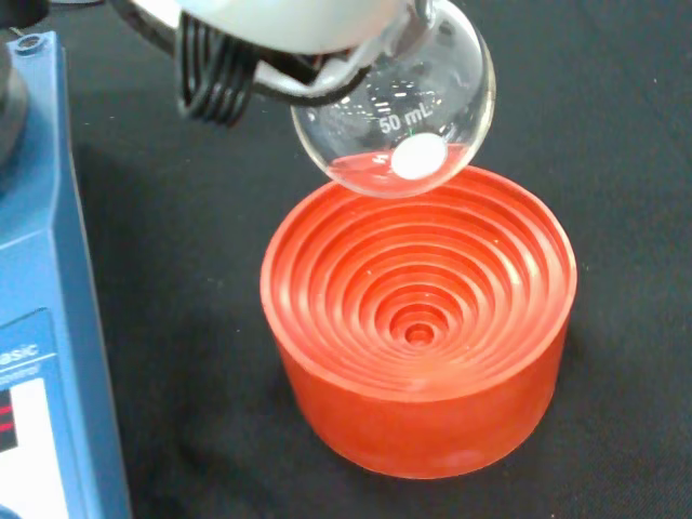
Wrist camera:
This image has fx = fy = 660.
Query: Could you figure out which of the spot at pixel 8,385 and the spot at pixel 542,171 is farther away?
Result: The spot at pixel 542,171.
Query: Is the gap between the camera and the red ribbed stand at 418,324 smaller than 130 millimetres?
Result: No.
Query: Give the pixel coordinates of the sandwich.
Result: No sandwich in view.
